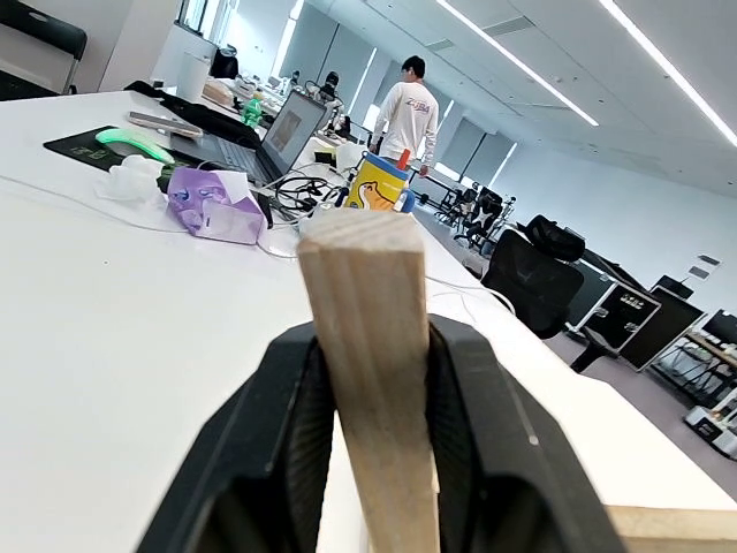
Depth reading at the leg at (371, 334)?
Approximately 7.4cm.
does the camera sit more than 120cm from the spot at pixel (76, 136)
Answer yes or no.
No.
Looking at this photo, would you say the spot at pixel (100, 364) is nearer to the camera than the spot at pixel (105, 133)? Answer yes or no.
Yes.
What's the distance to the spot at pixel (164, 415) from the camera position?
23.9cm from the camera.
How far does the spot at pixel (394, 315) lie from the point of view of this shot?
About 7.2cm.
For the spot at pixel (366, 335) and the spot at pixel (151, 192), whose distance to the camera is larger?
The more distant is the spot at pixel (151, 192).
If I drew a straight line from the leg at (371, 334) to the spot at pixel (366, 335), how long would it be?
Looks like 0.1cm.
